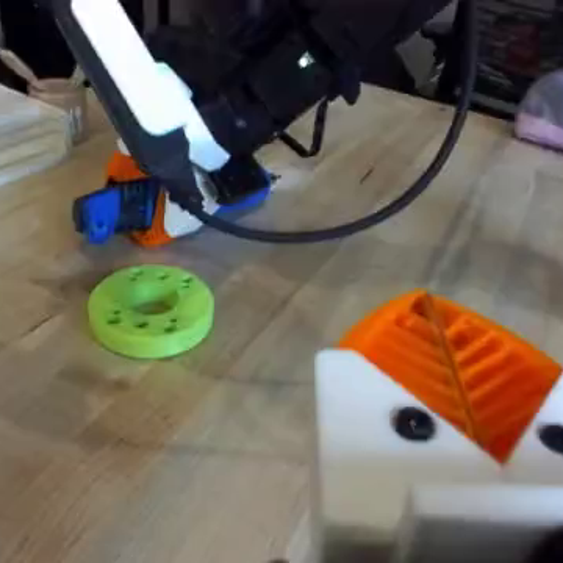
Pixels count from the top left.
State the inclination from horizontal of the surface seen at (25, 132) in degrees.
73°.
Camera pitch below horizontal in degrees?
36°.
